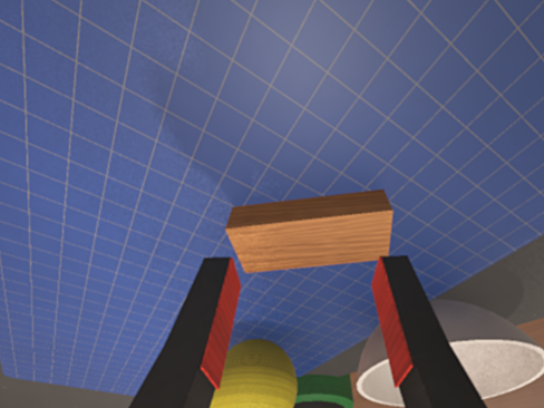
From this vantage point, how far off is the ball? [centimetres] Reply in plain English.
I'd estimate 16.8 cm.

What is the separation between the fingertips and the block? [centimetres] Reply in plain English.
Roughly 2.4 cm.

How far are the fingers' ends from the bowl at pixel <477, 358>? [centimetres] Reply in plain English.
Approximately 18.9 cm.

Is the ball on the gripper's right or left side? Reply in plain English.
For the ball, it's left.

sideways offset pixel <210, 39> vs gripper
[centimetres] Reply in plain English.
Probably 3.1 cm to the left.

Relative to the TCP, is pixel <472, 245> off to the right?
yep

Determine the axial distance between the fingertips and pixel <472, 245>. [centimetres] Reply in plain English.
Pixel <472, 245> is 4.0 cm ahead.

